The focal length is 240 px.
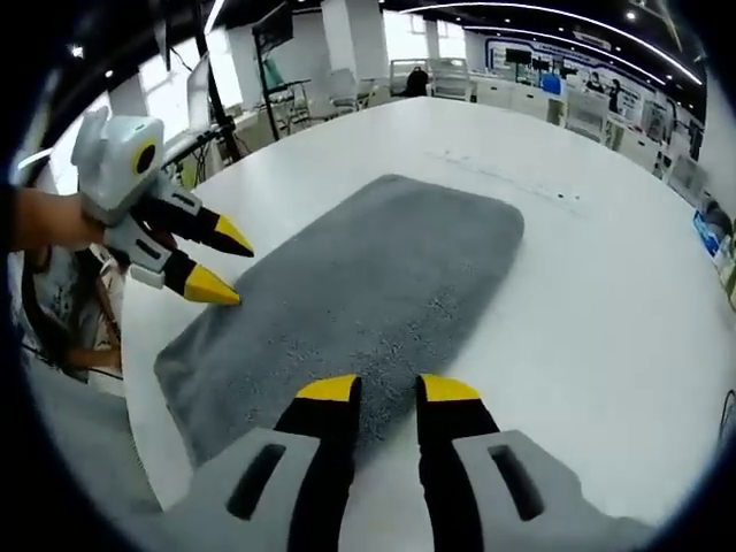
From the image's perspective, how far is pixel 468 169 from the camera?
1.090 feet

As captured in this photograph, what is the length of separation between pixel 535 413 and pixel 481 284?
0.11 m

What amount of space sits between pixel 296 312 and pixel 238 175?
1.467 ft

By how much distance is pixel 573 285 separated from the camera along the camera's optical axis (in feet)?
0.57

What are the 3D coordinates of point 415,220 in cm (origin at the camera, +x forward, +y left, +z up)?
(23.5, -3.4, 4.8)

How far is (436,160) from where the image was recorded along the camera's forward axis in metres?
0.36

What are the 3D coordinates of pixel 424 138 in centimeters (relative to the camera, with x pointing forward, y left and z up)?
(44.2, -9.0, 26.7)

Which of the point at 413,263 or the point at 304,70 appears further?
the point at 304,70

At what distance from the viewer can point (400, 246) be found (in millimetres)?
213

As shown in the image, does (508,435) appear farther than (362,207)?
No

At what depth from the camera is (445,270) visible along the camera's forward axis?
18.9 cm

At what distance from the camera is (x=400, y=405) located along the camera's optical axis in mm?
130

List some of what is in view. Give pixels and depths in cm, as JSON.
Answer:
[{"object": "towel", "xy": [368, 276], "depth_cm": 19.4}]

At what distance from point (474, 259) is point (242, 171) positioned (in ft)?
1.73

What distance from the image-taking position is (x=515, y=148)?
392 millimetres

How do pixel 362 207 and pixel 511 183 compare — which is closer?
pixel 362 207

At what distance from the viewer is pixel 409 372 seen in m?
0.14

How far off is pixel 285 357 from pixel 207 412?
83mm
